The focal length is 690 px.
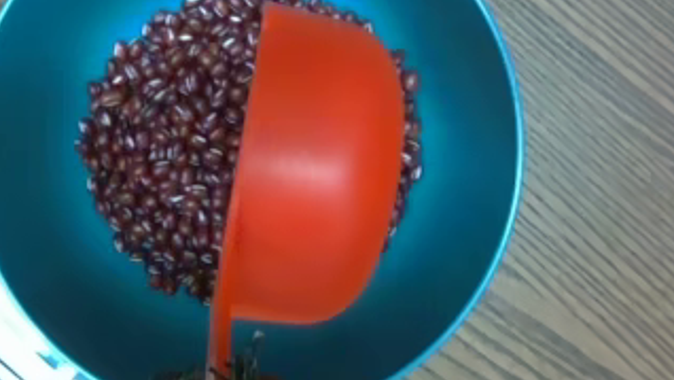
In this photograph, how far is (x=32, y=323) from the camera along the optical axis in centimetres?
19.8

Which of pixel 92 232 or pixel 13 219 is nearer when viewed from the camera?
pixel 13 219

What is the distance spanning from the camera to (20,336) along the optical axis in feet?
0.919

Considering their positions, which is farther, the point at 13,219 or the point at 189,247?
the point at 189,247

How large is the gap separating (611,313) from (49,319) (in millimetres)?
237

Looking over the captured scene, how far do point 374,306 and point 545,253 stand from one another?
0.348ft

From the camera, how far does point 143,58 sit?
25.1cm

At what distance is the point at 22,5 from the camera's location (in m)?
0.198

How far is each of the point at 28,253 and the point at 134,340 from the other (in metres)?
0.046

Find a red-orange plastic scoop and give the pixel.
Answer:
(308, 181)

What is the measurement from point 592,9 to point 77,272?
0.243 m

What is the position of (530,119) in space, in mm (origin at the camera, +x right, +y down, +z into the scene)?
(83, -31, 315)

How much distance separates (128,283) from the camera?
0.247 m

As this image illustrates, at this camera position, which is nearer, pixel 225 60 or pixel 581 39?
pixel 225 60

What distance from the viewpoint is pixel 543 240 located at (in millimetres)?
317

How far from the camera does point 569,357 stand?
0.319 m

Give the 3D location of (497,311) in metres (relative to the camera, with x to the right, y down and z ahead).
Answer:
(0.068, 0.052, 0.316)

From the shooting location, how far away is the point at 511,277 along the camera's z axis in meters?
0.316

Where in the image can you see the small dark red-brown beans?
(162, 170)
